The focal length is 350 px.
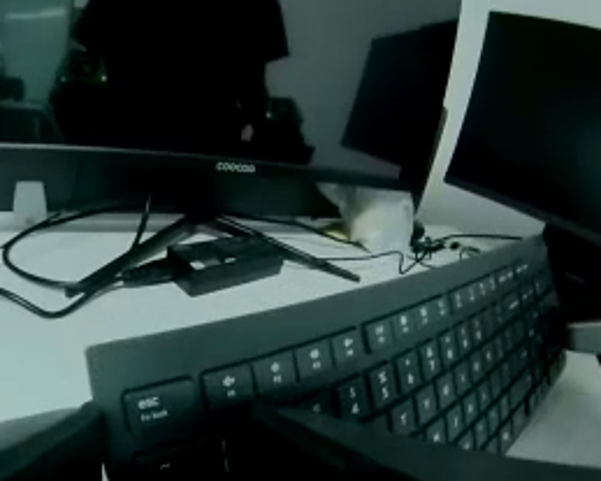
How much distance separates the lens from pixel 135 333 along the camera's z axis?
24.0 centimetres

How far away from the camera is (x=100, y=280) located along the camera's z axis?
26.6cm

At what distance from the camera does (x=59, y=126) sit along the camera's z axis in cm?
23.7

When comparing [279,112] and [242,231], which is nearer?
[279,112]

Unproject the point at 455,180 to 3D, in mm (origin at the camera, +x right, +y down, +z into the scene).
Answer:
(279, -104, 641)

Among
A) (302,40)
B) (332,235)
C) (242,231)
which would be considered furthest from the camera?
(332,235)

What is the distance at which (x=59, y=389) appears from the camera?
0.170 m

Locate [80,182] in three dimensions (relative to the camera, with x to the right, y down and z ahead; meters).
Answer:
(-0.251, -0.071, 0.347)

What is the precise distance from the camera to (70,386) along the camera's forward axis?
0.175 meters

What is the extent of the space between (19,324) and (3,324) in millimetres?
13

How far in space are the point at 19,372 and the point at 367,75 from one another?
1.479ft

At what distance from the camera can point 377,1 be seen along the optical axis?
1.240ft

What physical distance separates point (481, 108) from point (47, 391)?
2.365 feet

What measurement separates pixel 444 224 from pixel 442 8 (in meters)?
0.550

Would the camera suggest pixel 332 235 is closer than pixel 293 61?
No

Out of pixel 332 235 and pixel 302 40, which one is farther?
pixel 332 235

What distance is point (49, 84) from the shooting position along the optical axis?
0.723ft

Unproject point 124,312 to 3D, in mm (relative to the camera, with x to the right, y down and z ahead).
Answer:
(-141, 61, 257)

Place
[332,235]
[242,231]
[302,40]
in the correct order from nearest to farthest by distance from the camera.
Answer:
[302,40] < [242,231] < [332,235]

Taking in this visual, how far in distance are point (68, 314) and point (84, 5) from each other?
25.7cm

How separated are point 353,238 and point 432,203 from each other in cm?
40.7

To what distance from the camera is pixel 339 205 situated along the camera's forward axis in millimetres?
568

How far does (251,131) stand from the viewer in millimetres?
350
